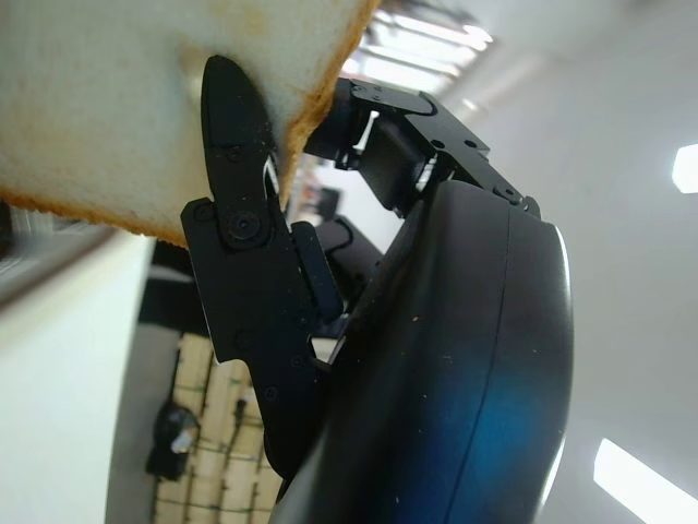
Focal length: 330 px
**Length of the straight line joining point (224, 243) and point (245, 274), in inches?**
0.4 inches.

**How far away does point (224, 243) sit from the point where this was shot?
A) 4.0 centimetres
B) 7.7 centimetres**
B

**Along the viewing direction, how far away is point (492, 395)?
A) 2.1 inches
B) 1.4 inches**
A

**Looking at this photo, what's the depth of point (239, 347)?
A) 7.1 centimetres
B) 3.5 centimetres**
A

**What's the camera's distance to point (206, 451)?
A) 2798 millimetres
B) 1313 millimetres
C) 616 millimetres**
A

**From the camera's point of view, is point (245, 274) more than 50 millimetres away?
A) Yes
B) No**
A

